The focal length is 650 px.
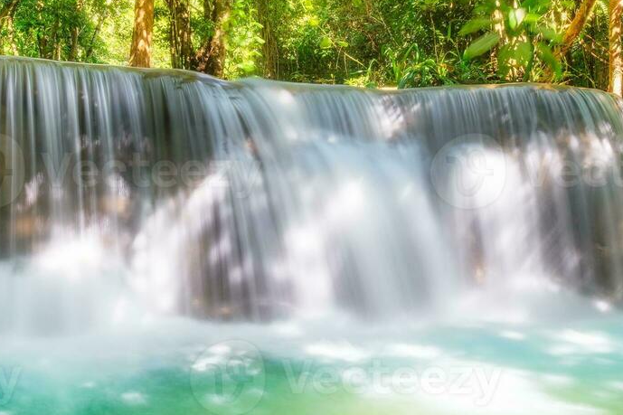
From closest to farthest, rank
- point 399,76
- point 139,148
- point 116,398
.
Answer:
point 116,398 < point 139,148 < point 399,76

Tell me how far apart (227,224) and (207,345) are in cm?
156

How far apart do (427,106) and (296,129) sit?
1.84 m

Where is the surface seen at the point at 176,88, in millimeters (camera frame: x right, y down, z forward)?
(-1436, -1270, 6815)

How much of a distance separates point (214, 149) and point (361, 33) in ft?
31.7

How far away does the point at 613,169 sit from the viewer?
812 centimetres

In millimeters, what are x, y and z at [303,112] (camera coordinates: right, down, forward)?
(-104, -1107, 7515)

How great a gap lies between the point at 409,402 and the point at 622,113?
21.0 ft

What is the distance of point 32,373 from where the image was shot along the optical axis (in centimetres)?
426

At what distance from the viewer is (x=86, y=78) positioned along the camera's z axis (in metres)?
6.46

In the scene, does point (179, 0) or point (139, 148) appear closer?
point (139, 148)

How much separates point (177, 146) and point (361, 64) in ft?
32.4

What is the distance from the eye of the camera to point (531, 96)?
832cm

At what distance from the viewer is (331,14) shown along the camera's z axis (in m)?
15.8

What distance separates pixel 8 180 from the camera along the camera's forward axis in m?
5.82

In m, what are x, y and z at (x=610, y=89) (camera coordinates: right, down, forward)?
(4.67, -1.85, 10.30)

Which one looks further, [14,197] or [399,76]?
[399,76]

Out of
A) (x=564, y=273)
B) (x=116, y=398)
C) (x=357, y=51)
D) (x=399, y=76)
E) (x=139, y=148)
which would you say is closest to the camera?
(x=116, y=398)

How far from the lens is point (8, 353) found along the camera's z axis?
4.75m

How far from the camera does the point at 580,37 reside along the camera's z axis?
10.3m

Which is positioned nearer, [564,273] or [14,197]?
[14,197]

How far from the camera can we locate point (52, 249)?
5.77 meters

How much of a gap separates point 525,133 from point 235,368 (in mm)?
5233
